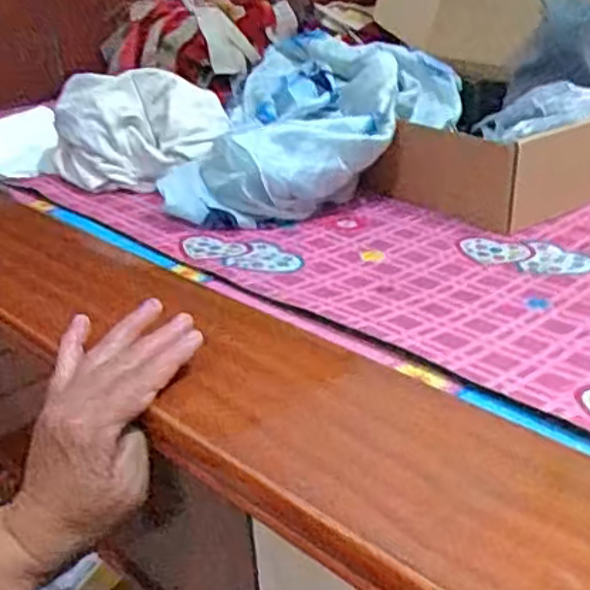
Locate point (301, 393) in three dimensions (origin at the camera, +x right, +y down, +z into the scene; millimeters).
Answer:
(4, 56, 447)

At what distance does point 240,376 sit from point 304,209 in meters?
0.281

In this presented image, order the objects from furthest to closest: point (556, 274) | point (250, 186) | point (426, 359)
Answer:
point (250, 186)
point (556, 274)
point (426, 359)

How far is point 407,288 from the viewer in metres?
0.594

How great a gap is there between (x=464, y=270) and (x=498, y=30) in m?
0.778

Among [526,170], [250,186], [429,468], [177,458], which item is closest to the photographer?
[429,468]

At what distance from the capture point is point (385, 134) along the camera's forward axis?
2.289ft

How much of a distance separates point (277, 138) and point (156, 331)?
0.286 meters

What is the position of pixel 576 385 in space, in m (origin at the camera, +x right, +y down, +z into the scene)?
(0.166, 0.053, 0.461)

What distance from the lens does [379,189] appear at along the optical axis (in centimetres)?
76.3

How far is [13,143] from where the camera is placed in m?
0.929

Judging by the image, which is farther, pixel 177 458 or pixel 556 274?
pixel 556 274

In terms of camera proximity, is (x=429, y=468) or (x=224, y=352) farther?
(x=224, y=352)

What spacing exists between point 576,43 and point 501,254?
30.5 cm

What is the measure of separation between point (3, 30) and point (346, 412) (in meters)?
0.763

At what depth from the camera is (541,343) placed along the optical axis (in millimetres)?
513

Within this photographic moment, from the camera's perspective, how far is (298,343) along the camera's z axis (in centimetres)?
50.1

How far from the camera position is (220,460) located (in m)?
0.404

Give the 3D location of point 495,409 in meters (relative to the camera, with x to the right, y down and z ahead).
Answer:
(0.111, 0.063, 0.432)

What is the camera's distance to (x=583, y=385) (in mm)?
462

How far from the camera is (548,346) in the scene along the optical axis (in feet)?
1.666

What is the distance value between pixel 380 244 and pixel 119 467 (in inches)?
12.85

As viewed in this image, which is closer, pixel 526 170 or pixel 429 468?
pixel 429 468
